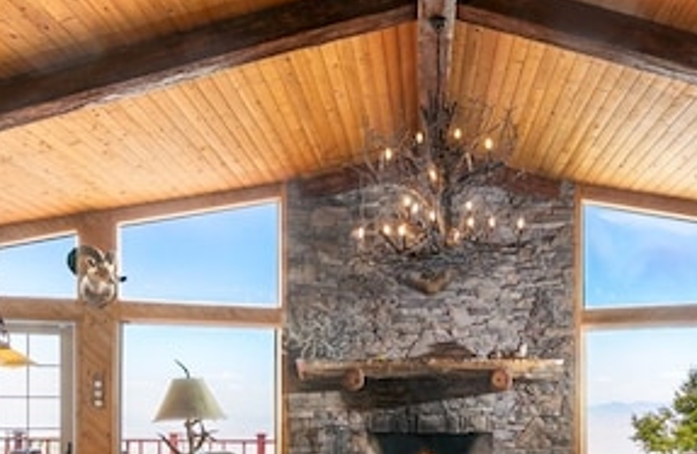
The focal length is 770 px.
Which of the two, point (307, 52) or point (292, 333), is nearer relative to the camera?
point (307, 52)

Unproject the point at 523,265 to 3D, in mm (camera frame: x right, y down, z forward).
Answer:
(2022, 452, 8719)

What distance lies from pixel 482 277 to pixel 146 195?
3.78 m

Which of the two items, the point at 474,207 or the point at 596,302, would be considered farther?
the point at 596,302

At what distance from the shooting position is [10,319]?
27.9 feet

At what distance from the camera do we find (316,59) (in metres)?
6.53

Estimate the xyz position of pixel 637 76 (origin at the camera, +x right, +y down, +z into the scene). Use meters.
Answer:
(2.22, -1.14, 5.88)

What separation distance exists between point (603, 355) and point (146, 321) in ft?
17.0

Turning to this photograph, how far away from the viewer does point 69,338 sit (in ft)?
28.2

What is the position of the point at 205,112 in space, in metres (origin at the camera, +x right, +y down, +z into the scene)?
(-1.18, -0.94, 6.94)

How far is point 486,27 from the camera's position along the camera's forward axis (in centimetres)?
566

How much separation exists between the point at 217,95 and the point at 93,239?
2.92 m

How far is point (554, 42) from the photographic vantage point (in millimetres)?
5231

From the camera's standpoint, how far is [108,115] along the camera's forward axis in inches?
257

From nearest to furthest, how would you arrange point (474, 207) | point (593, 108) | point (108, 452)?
point (474, 207), point (593, 108), point (108, 452)

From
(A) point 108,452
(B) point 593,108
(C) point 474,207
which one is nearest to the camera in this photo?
(C) point 474,207

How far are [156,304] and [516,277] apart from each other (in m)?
4.03

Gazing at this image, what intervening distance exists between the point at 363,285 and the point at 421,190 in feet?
12.0

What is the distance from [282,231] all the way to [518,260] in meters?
2.74

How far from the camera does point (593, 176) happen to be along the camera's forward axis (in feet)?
27.6

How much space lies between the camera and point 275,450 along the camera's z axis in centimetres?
878

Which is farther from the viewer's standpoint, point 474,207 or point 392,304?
point 392,304

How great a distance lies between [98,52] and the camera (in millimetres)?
5396
